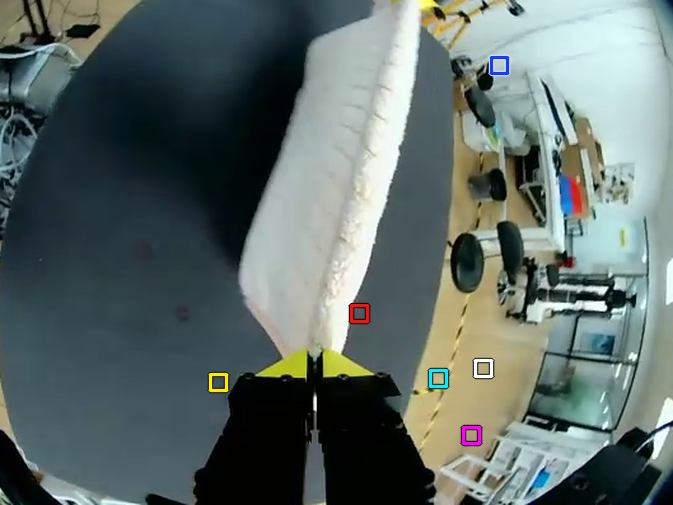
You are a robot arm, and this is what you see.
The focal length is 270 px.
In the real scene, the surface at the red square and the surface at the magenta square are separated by 2.9m, point to point.
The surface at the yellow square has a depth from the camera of 0.3m.
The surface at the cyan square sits 1.7m from the camera.
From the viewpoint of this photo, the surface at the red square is 0.4m away.
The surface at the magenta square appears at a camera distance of 2.1m.
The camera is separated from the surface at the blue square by 1.6m.
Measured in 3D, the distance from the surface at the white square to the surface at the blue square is 2.8m.
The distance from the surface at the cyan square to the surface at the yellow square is 1.8m.
